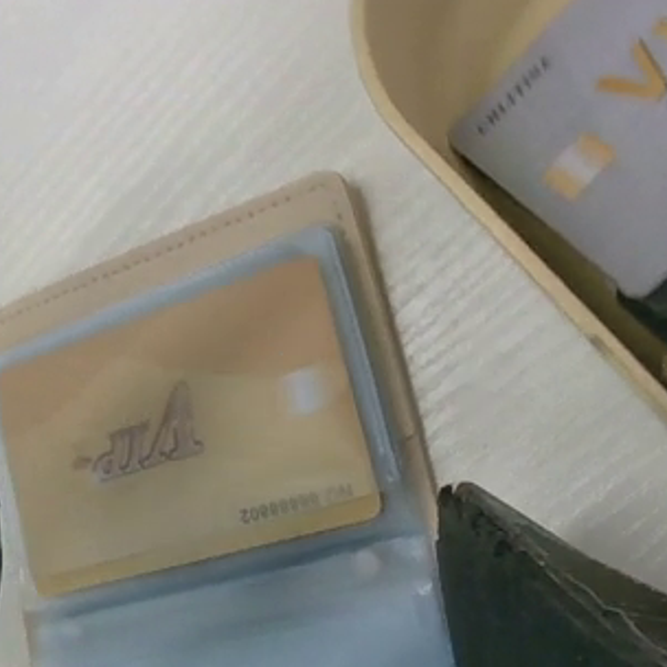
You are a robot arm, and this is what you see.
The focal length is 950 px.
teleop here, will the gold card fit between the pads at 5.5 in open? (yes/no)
Yes.
